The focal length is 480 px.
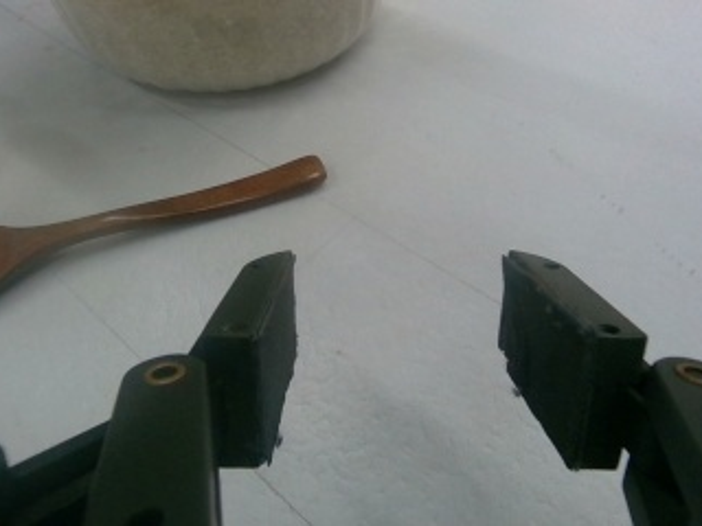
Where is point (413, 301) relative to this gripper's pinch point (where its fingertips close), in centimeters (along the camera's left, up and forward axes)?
(-1.2, -0.7, 5.7)

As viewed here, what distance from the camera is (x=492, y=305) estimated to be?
0.167 meters

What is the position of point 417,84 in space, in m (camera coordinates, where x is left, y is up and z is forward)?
(-0.035, 0.094, 0.249)

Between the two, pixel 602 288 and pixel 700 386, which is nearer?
pixel 700 386

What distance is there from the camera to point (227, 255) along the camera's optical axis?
185 millimetres

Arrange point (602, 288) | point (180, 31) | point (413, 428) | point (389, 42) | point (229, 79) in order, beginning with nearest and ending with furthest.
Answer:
point (413, 428), point (602, 288), point (180, 31), point (229, 79), point (389, 42)

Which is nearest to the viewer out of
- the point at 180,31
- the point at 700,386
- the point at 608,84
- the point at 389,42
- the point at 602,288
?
the point at 700,386

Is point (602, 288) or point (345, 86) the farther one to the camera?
point (345, 86)

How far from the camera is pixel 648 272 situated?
0.570 feet

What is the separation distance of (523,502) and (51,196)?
0.706 ft

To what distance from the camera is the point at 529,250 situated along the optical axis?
7.14 inches

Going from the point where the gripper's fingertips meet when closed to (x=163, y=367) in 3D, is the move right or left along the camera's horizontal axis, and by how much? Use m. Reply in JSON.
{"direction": "left", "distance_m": 0.038}

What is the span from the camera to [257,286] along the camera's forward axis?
8.9 cm

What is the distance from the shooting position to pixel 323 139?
0.734ft

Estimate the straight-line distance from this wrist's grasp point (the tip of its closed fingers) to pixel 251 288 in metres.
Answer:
0.037

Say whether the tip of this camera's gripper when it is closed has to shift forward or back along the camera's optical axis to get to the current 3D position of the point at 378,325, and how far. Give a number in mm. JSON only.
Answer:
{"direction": "forward", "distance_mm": 52}

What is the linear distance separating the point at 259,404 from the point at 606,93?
0.246 meters

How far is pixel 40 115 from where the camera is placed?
9.51 inches

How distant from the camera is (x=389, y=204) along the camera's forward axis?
198 millimetres

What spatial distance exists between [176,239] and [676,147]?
0.735ft

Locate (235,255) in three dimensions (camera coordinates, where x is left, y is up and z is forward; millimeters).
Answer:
(44, 3, 184)

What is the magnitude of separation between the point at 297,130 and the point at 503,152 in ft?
0.317

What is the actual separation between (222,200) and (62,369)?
8.3 cm

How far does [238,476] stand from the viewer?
136mm

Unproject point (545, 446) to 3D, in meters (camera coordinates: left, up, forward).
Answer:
(-0.057, -0.054, 0.138)

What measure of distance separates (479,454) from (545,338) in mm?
71

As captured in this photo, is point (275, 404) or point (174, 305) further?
point (174, 305)
